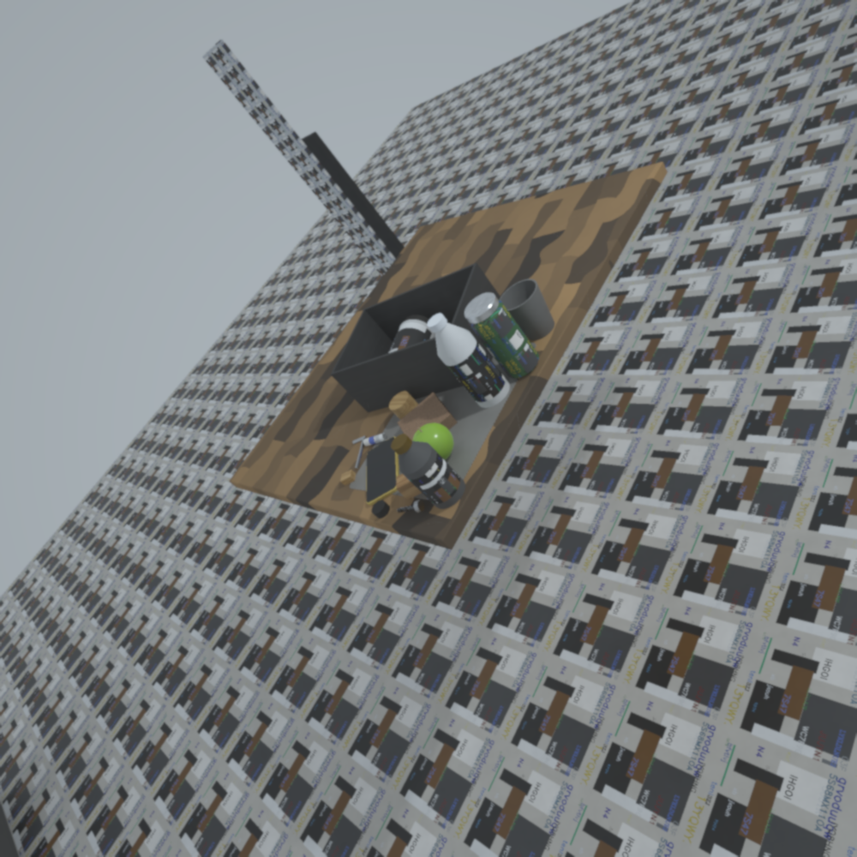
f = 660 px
### Do you know how wide the bottle at 428,471 is?
[A] 5.8 centimeters
[B] 10.3 centimeters
A

